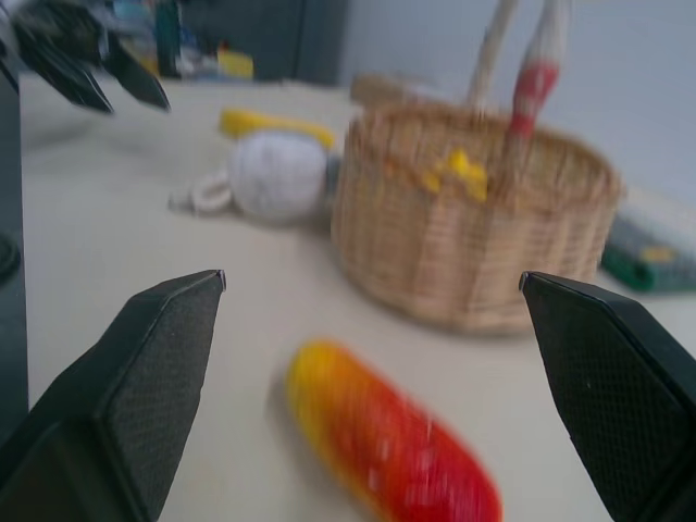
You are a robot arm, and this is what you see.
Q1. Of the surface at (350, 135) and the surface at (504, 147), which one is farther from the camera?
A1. the surface at (350, 135)

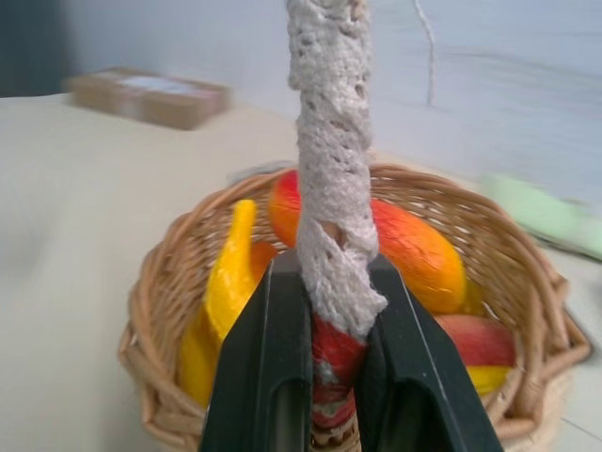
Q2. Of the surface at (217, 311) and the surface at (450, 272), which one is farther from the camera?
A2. the surface at (450, 272)

